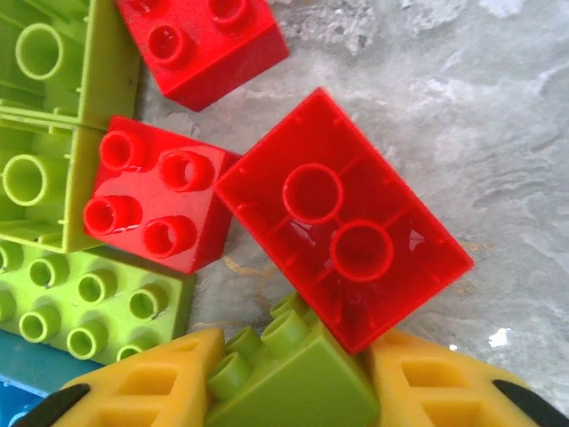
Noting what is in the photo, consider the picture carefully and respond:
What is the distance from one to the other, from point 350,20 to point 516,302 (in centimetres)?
8.5

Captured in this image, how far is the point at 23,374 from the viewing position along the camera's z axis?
9.2cm

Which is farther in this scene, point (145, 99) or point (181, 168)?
point (145, 99)

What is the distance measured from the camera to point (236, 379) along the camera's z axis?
7.0 cm

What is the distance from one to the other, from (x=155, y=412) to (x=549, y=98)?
109 mm

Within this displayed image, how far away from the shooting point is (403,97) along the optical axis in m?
0.090

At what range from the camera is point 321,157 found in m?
0.074

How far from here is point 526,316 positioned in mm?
89

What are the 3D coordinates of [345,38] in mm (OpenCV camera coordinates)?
(16, -47, 92)

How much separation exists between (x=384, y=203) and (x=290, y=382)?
0.040 metres

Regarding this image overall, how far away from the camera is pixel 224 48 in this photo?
7.9 centimetres

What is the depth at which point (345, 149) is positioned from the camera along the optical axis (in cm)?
7.3

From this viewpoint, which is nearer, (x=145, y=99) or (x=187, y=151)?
(x=187, y=151)

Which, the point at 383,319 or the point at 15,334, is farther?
the point at 15,334

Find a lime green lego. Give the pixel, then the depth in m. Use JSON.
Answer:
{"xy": [286, 381], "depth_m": 0.065}

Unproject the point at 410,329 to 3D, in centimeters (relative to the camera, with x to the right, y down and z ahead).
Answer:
(3.4, 3.2, 9.4)

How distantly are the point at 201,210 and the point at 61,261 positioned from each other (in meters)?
0.049

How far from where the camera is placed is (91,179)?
8.8 centimetres
